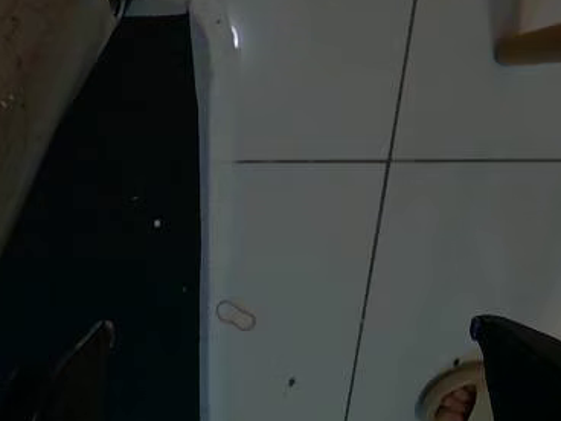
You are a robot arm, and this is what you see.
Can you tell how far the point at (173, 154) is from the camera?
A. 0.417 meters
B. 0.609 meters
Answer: B.
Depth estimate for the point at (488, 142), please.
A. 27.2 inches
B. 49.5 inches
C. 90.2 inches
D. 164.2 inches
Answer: A.
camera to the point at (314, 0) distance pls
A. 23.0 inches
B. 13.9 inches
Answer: A.
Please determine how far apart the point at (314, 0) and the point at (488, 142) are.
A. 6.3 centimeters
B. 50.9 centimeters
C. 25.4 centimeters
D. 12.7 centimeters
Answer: C.
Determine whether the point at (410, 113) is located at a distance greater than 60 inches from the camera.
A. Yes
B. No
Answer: B.
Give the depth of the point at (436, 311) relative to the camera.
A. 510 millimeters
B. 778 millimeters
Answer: B.
